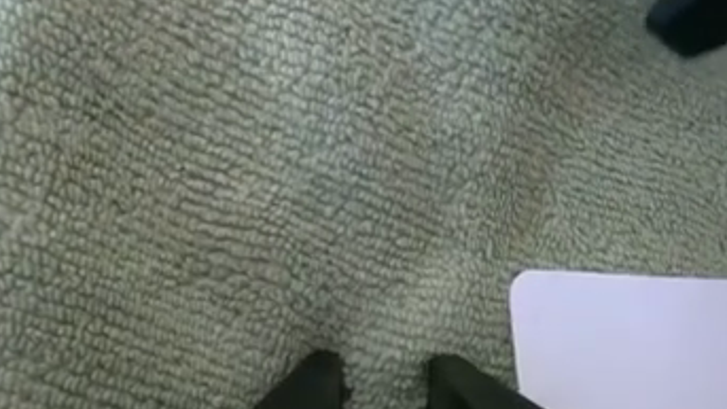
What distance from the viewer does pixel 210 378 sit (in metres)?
0.106

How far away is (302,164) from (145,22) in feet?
0.112

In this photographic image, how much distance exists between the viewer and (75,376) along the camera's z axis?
3.82 inches

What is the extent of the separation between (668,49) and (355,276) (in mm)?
87

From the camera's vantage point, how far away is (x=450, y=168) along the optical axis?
0.421ft

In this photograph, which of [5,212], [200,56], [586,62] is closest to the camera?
[5,212]

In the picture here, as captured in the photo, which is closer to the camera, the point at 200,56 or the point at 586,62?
the point at 200,56

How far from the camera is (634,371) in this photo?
13.0 centimetres

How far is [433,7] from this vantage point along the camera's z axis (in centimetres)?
13.4

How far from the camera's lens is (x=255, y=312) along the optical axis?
11.1cm

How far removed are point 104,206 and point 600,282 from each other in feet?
0.299

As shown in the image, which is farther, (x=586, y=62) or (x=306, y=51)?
(x=586, y=62)

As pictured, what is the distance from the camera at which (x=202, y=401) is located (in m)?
0.104

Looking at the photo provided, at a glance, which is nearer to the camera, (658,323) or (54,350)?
(54,350)

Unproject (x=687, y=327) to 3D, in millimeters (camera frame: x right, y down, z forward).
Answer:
(64, 24, 136)

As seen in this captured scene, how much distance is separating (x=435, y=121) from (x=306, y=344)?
0.156ft

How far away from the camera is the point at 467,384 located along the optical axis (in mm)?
91

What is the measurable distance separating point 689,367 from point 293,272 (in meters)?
0.080

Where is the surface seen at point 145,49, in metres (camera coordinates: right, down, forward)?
(-0.035, -0.025, 0.112)

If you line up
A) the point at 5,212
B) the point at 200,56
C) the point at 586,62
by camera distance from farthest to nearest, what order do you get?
the point at 586,62, the point at 200,56, the point at 5,212

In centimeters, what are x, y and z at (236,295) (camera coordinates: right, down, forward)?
(-2.1, 1.5, 11.0)

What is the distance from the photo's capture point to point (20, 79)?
0.099 m
